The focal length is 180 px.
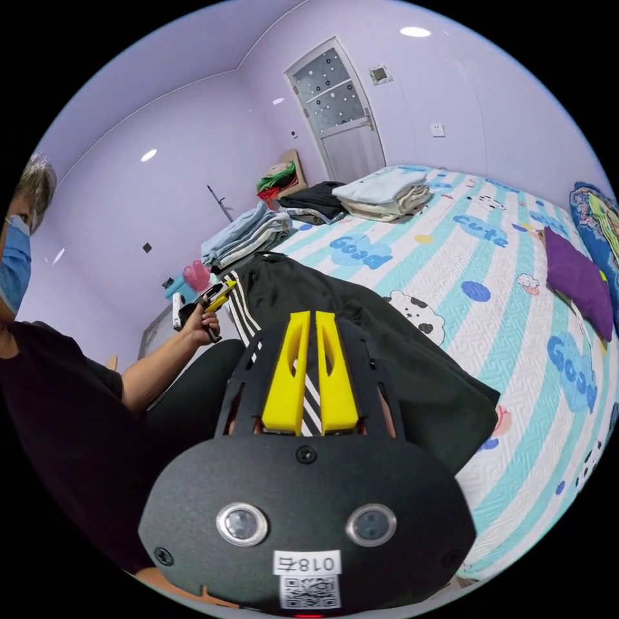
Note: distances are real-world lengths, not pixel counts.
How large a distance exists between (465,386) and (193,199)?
2.78 meters

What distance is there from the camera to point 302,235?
689mm

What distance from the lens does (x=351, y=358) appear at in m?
0.08

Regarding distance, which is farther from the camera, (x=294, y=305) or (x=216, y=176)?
(x=216, y=176)

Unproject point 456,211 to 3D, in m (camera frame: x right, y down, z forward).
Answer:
(0.550, -0.378, 0.478)

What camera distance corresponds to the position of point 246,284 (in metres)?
0.49

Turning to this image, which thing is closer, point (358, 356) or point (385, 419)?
point (385, 419)

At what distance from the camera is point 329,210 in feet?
2.19

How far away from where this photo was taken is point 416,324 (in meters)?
0.31

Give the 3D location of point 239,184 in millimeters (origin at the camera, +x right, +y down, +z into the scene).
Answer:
(-916, -1725, 1983)

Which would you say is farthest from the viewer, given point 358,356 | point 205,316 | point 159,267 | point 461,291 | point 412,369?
point 159,267

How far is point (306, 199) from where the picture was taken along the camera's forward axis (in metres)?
0.73

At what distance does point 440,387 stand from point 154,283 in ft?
9.85

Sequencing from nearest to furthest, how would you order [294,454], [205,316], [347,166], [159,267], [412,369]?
[294,454]
[412,369]
[205,316]
[347,166]
[159,267]

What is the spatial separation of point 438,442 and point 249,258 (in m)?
0.72

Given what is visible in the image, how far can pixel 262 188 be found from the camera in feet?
6.55

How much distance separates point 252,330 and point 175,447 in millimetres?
304

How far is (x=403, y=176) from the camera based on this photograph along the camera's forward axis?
0.56m

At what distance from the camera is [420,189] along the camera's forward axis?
540 millimetres

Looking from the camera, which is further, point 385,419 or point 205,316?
point 205,316

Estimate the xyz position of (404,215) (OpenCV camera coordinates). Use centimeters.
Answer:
(35.5, -36.1, 56.0)

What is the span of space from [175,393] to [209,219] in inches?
96.63

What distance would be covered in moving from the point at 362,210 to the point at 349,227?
99 millimetres
